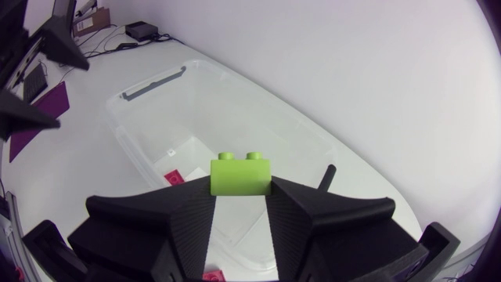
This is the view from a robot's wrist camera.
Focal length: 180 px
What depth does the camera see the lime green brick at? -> 8.7 cm.
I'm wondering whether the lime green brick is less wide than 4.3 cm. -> Yep.
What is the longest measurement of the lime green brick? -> 3.0 cm.
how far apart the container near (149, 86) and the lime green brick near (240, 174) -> 23.1 cm.
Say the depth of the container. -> 24.2 cm.
